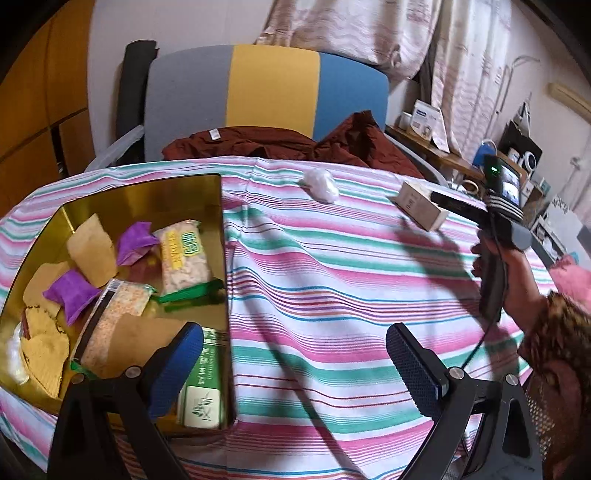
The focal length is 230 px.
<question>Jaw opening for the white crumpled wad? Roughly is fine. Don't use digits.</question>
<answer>Five centimetres.</answer>
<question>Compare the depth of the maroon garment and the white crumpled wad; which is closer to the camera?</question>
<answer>The white crumpled wad.</answer>
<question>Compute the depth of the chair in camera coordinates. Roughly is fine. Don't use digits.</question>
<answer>Seventy-two centimetres.</answer>
